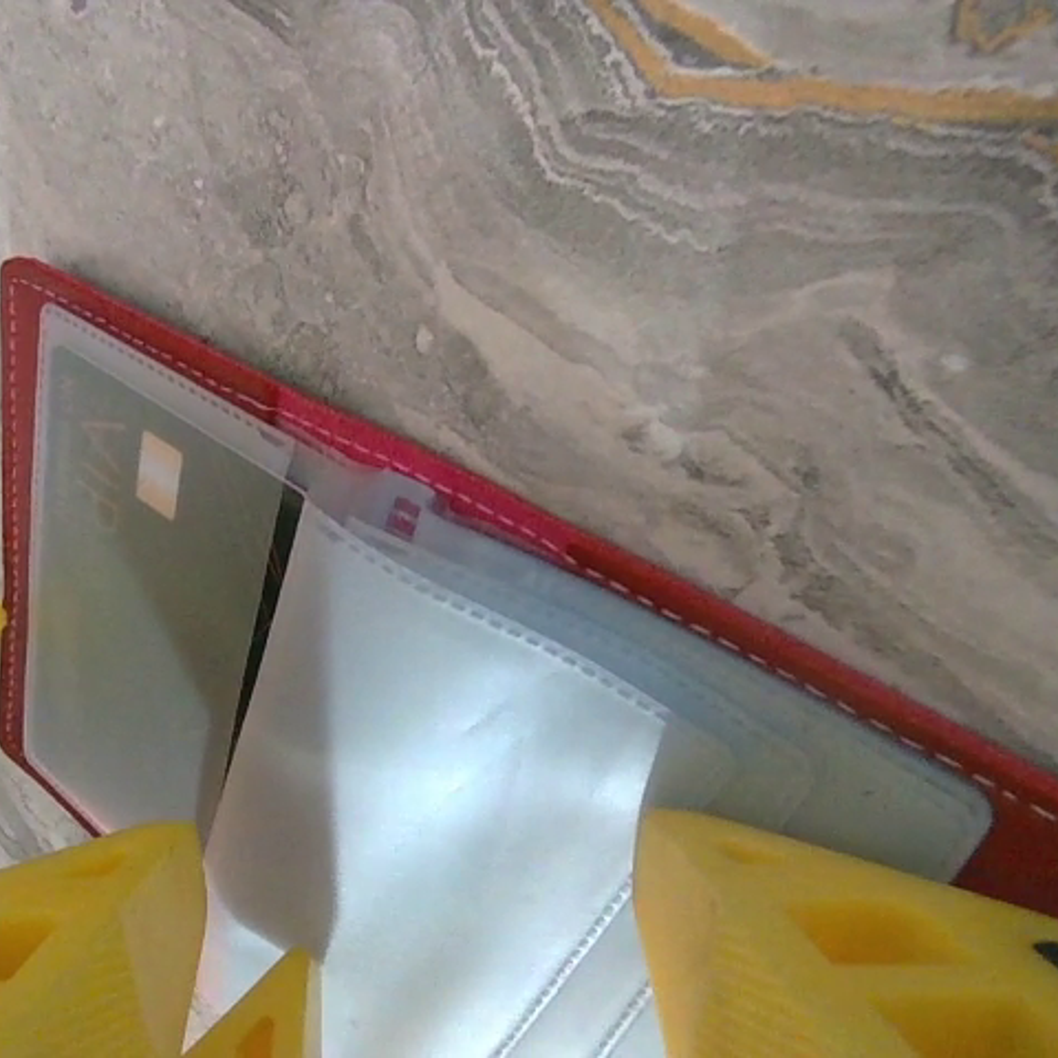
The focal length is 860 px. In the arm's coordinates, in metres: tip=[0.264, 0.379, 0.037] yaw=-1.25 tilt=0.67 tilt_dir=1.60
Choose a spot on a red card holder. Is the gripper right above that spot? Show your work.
Red card holder: pixel (1041, 858)
Where the gripper would land: (461, 821)
Gap right in the image: about 0.053 m
Gap up in the image: about 0.011 m, after correcting for the viewing angle (in raw pixels, the point is below the landing spot)
Image right, in the arm's axes = (cos(yaw), sin(yaw)) = (cos(-1.25), sin(-1.25)) = (0.315, -0.949)
Image up, in the arm's axes = (-sin(yaw), cos(yaw)) = (0.949, 0.315)
Move = gap right * image right + gap up * image up = 0.053 * (0.315, -0.949) + 0.011 * (0.949, 0.315) = (0.027, -0.047) m
Goal = tip + move = (0.264, 0.379) + (0.027, -0.047) = (0.291, 0.332) m
Length of the move = sqrt(0.027^2 + (-0.047)^2) = 0.054 m
Lined up (within 0.02 m)? 0.054 >= 0.02, so no
